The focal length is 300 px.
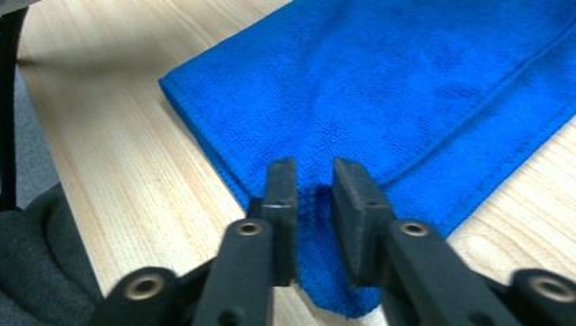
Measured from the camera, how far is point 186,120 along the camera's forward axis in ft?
0.519

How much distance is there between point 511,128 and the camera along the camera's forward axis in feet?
0.412

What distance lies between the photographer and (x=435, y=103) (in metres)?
0.140

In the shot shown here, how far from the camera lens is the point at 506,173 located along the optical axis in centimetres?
12.1

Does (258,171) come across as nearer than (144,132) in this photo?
Yes

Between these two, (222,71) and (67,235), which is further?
(67,235)

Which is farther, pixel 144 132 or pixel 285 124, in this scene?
pixel 144 132

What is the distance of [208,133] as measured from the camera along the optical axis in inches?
5.60

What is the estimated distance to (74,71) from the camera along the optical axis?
0.655 ft

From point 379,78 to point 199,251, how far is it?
0.126 meters

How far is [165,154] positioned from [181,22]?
0.114 m

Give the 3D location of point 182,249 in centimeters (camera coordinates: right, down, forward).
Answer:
(-4.6, 3.8, 12.9)

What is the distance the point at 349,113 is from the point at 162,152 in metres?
0.100

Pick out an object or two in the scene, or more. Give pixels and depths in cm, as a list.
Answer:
- blue cloth (379, 87): 15.5 cm

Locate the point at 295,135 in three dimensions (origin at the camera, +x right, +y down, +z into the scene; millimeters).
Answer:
(4, -13, 138)

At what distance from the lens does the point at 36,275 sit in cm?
16.8

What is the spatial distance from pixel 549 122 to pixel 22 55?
12.77 inches

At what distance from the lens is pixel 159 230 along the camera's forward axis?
0.443 feet
